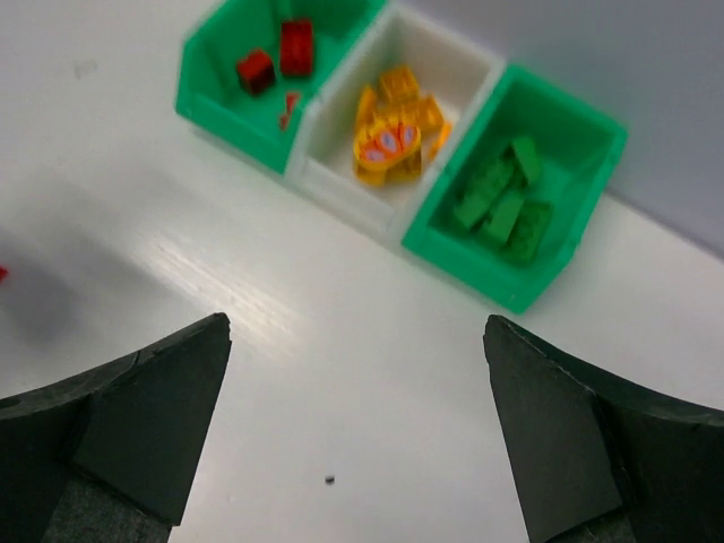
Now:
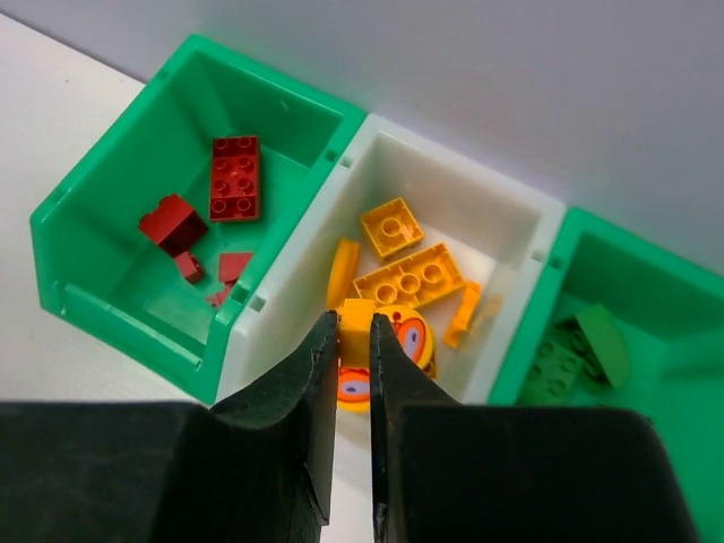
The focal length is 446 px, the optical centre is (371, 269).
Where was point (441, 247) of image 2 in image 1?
[431, 99]
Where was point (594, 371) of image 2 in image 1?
[520, 177]
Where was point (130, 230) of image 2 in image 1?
[229, 71]
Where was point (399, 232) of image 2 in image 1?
[404, 87]
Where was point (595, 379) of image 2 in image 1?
[520, 183]
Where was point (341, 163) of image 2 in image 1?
[371, 24]
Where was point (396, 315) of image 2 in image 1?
[400, 123]
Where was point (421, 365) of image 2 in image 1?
[411, 153]
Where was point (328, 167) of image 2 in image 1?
[363, 30]
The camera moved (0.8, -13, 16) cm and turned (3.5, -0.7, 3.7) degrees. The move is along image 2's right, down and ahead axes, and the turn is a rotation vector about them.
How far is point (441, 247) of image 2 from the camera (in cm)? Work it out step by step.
Same point in image 1: (431, 99)
Lens distortion: small
Without the rotation = (431, 99) rotated by (-3.5, 0.7, -3.7) degrees = (425, 126)
Parallax in y = 126 - 247 = -121 px
Pixels from centre = 126 - 269 = -143 px
Depth = (focal length × move down - pixels from centre × move ahead) / parallax = (446 × (-13) - (-143) × 16) / (-121) = (-5798 - (-2288)) / (-121) = -3510 / (-121) = 29.0 cm
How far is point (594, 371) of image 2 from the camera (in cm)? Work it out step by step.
Same point in image 1: (520, 177)
Lens distortion: small
Without the rotation = (520, 177) rotated by (-3.5, 0.7, -3.7) degrees = (519, 195)
Parallax in y = 195 - 371 = -176 px
Pixels from centre = 195 - 269 = -74 px
Depth = (focal length × move down - pixels from centre × move ahead) / parallax = (446 × (-13) - (-74) × 16) / (-176) = (-5798 - (-1184)) / (-176) = -4614 / (-176) = 26.2 cm
